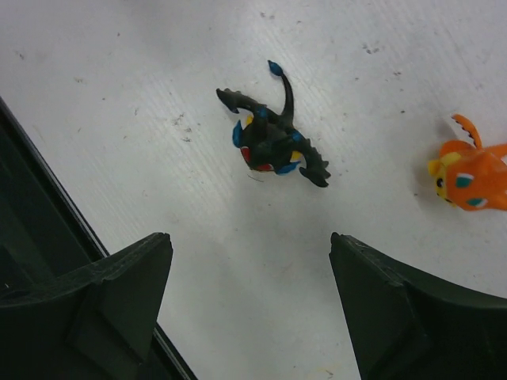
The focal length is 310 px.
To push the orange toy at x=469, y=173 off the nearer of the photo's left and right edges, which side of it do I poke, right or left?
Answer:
left
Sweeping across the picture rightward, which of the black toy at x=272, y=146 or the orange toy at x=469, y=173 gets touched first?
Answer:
the black toy
